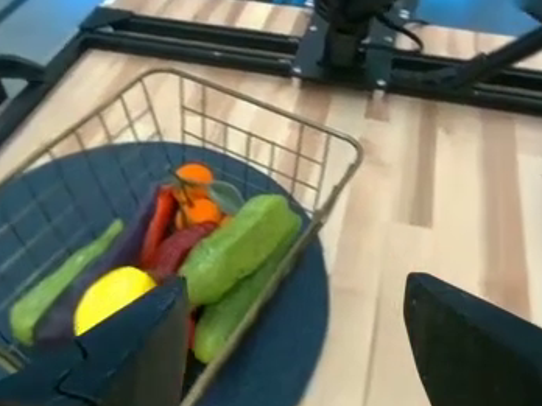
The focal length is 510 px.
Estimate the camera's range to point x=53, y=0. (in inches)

Approx. 102.1 in

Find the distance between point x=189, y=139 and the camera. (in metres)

Approx. 0.599 m

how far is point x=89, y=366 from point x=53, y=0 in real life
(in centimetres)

Approx. 296.9 cm

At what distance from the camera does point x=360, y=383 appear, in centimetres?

Approx. 40.7 cm

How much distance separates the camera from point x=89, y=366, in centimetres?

Approx. 6.5 cm

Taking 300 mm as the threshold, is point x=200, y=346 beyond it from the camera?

Yes

